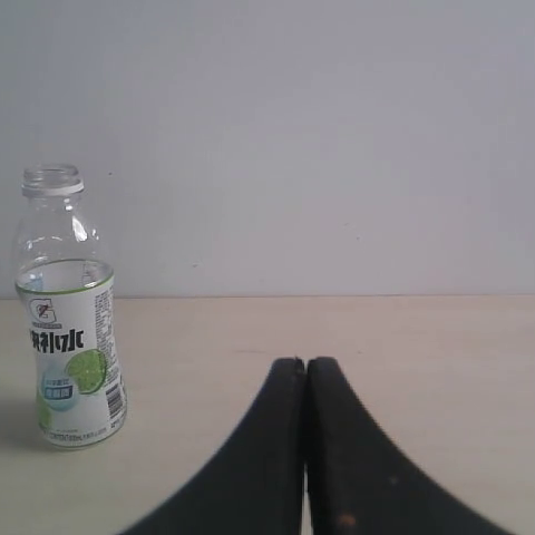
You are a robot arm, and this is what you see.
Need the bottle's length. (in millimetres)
Estimated 225 mm.

